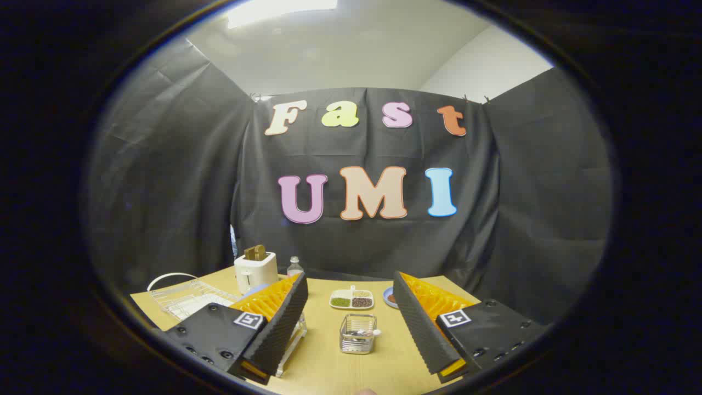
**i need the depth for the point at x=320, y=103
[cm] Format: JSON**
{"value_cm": 110.1}

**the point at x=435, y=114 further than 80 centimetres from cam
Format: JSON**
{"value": true}

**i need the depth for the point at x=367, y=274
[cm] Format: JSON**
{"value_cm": 90.4}

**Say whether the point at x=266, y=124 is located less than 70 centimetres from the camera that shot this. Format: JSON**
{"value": false}

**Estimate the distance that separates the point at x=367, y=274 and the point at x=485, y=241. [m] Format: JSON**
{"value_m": 0.718}

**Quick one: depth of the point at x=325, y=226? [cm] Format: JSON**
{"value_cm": 96.2}

